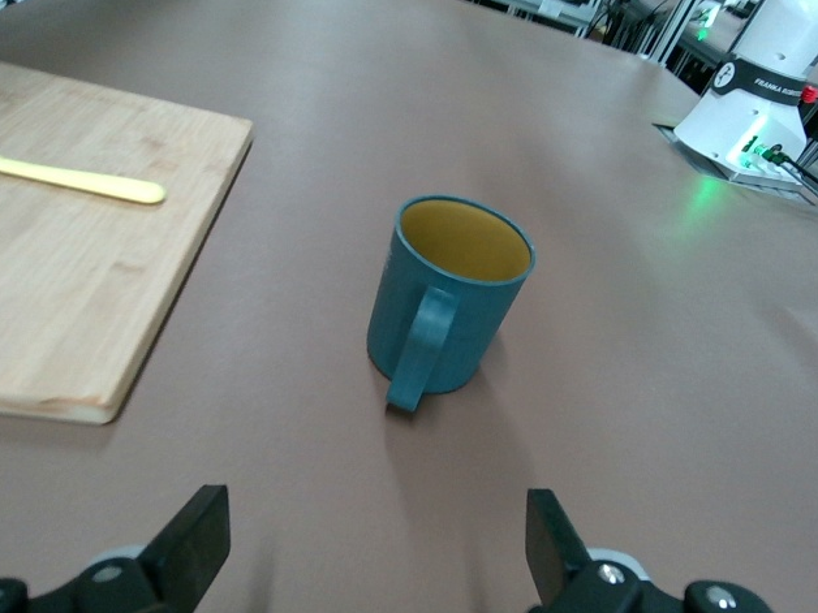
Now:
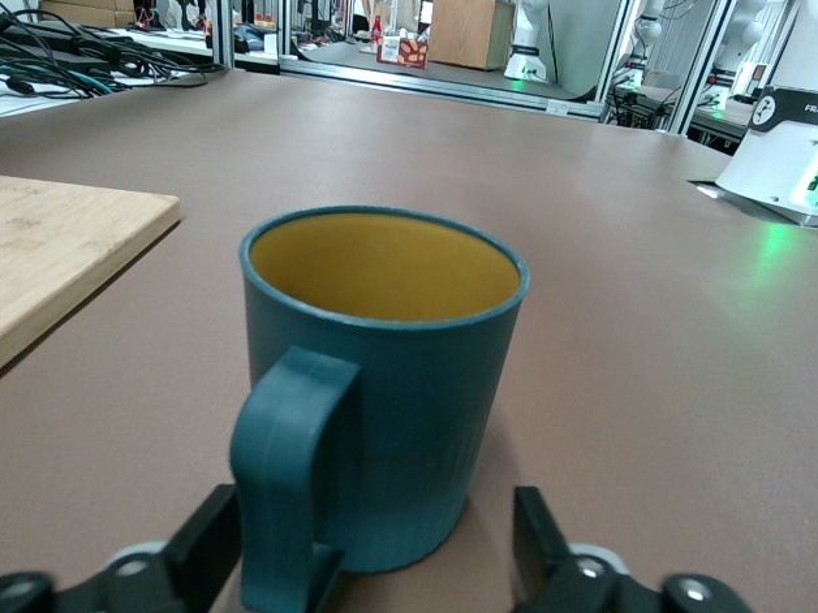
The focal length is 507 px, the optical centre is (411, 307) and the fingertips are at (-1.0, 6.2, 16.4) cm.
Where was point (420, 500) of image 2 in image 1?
[465, 360]
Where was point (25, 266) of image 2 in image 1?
[177, 186]
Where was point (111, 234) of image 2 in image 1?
[220, 159]
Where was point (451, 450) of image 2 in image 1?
[481, 338]
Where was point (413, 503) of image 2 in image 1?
[462, 361]
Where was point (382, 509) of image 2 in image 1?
[448, 362]
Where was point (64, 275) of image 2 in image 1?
[207, 196]
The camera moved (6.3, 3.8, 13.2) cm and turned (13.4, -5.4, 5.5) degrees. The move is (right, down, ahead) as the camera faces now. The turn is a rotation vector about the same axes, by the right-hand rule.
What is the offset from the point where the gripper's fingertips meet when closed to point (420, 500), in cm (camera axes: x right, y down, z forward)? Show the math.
Same point in image 1: (465, 360)
Lens distortion: small
Without the rotation = (465, 360) rotated by (-13.4, 5.4, -5.5) degrees = (530, 479)
Shift in x = 530 - 420 = 110 px
Pixels from centre = 530 - 411 = 119 px
Depth = (focal length * move right - pixels from centre * move ahead) / shift = (507 * 6.3 - 119 * 13.2) / 110 = (3194.1 - 1570.8) / 110 = 1623.3 / 110 = 14.8 cm
Right of the camera = (x - centre x) * depth / focal length = (420 - 411) * 14.8 / 507 = 0.3 cm
Down from the camera = (y - centre y) * depth / focal length = (500 - 307) * 14.8 / 507 = 5.6 cm
Offset = (right, down, depth) - fingertips = (0.3, 5.6, 14.8) - (-1.0, 6.2, 16.4) = (1.3, -0.6, -1.6) cm
Between the fingers? yes
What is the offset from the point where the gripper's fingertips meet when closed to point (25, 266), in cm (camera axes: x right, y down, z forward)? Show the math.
Same point in image 1: (177, 186)
Lens distortion: small
Without the rotation = (177, 186) rotated by (-13.4, 5.4, -5.5) degrees = (233, 328)
Shift in x = 233 - 25 = 208 px
Pixels from centre = 233 - 411 = -178 px
Depth = (focal length * move right - pixels from centre * move ahead) / shift = (507 * 6.3 - (-178) * 13.2) / 208 = (3194.1 - (-2349.6)) / 208 = 5543.7 / 208 = 26.7 cm
Right of the camera: about -20.6 cm
Down from the camera: about -2.2 cm
Offset = (right, down, depth) - fingertips = (-20.6, -2.2, 26.7) - (-1.0, 6.2, 16.4) = (-19.6, -8.4, 10.3) cm
Between the fingers? no
